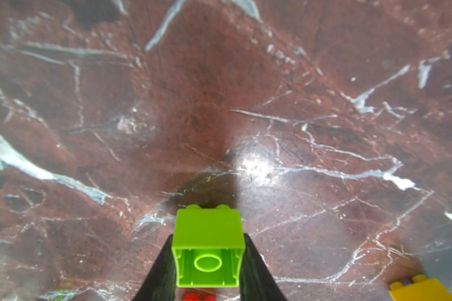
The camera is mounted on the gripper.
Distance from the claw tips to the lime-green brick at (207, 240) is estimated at 1.9 cm.
